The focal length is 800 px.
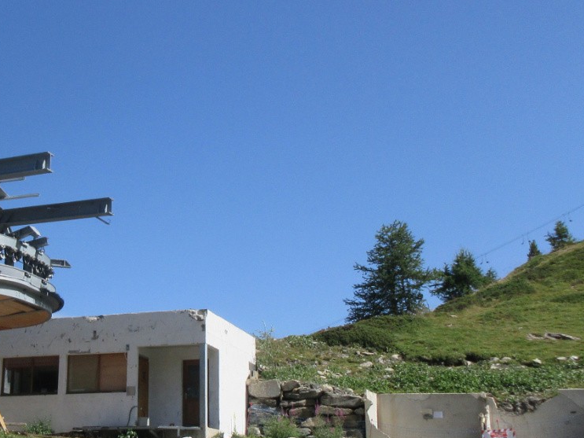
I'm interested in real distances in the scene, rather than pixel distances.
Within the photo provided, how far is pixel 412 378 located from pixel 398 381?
58 centimetres

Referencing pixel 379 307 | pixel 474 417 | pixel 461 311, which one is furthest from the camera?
pixel 379 307

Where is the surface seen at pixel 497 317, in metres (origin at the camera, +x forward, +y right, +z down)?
(46.11, 10.98, 5.36)

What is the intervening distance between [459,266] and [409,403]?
142ft

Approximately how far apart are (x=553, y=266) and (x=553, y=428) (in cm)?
3743

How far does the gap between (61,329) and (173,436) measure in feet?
18.0

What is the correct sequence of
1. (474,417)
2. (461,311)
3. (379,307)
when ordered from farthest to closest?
(379,307) > (461,311) > (474,417)

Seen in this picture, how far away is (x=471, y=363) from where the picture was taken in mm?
34025

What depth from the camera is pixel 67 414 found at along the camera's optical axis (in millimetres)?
25439

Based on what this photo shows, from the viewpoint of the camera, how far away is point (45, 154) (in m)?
22.1

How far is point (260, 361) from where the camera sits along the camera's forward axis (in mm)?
31465

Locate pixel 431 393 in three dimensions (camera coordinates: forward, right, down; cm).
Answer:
(2713, 439, 567)

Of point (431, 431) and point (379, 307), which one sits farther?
point (379, 307)

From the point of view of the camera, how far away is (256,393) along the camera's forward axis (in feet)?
91.9

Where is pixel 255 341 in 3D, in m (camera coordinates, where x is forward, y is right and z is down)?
(34.92, -1.63, 5.32)

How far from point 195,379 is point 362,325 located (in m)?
15.0

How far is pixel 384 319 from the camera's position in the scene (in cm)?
4232

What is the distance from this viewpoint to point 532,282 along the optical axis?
56807 mm

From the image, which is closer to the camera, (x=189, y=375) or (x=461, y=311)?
(x=189, y=375)

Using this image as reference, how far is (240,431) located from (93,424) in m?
4.99

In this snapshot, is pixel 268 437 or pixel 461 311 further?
pixel 461 311

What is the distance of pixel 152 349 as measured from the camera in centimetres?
2706

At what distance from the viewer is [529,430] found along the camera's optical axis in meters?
25.6
